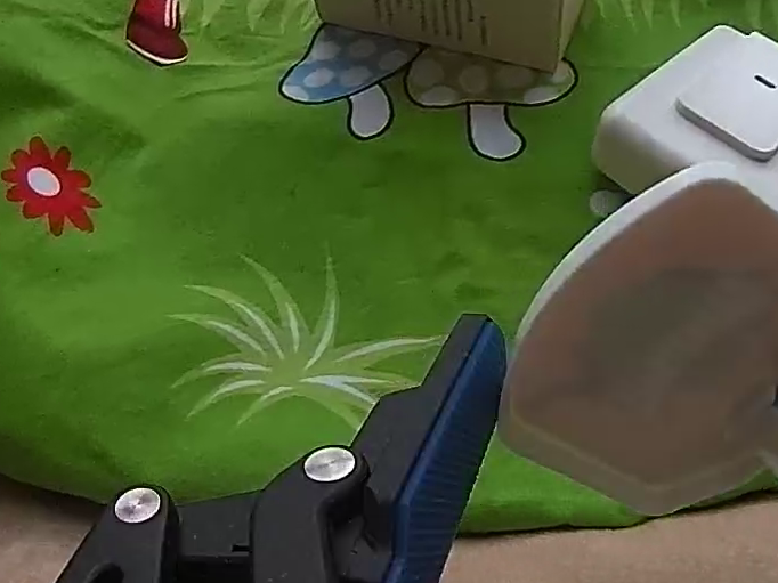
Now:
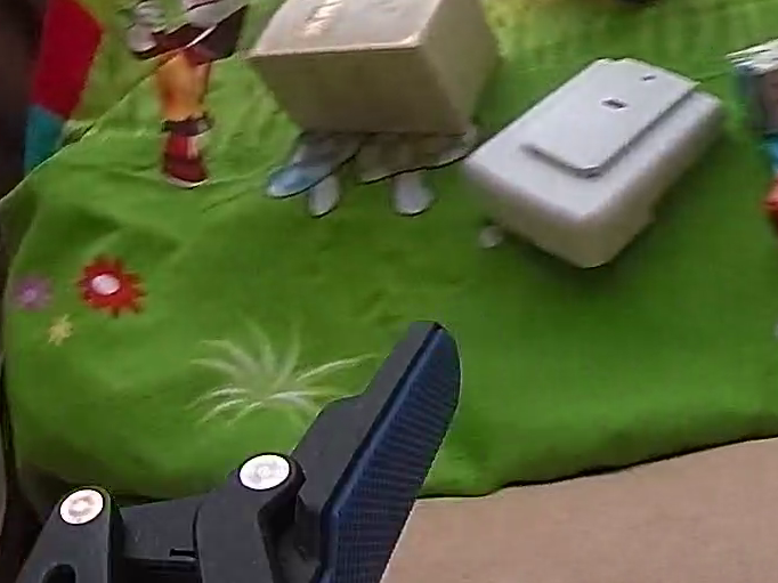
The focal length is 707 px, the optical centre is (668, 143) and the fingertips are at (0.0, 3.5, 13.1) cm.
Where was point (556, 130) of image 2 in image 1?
[708, 97]
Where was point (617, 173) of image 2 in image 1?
out of view
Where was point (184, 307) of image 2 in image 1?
[157, 232]
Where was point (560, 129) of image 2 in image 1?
[713, 97]
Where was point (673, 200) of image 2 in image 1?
out of view
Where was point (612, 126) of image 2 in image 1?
[768, 106]
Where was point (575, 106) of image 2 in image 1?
[721, 74]
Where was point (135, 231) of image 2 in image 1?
[88, 111]
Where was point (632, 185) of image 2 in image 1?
out of view
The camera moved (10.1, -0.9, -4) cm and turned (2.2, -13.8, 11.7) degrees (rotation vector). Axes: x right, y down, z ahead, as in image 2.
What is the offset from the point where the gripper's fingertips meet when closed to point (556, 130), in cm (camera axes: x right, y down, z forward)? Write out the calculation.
In image 1: (708, 97)
Lens distortion: small
With the camera's turn undone = (708, 97) rotated by (-2.2, 13.8, -11.7) degrees = (875, 97)
Parallax in x = 875 − 556 = 319 px
Pixels from centre = 875 − 668 = 207 px
Depth = (focal length × move right − pixels from centre × move ahead) ÷ parallax = (707 × 10.1 − 207 × (-4)) ÷ 319 = (7140.7 − (-828)) ÷ 319 = 7968.7 ÷ 319 = 25.0 cm
Right of the camera = (x − centre x) × depth ÷ focal length = (556 − 668) × 25.0 ÷ 707 = -4.0 cm
Down from the camera = (y − centre y) × depth ÷ focal length = (130 − 143) × 25.0 ÷ 707 = -0.5 cm
Offset = (right, down, depth) − fingertips = (-4.0, -0.5, 25.0) − (0.0, 3.5, 13.1) = (-4.0, -4.0, 11.9) cm
Between the fingers? no
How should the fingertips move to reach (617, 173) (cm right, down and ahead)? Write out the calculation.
In image 1: out of view, so can't triangulate
Estimated depth ≈ 23.1 cm
Right of the camera = (x − centre x) × depth ÷ focal length = (617 − 668) × 23.1 ÷ 707 = -1.7 cm
Down from the camera = (y − centre y) × depth ÷ focal length = (173 − 143) × 23.1 ÷ 707 = 1.0 cm
Offset = (right, down, depth) − fingertips = (-1.7, 1.0, 23.1) − (0.0, 3.5, 13.1) = (-1.7, -2.5, 10.0) cm
Between the fingers? no
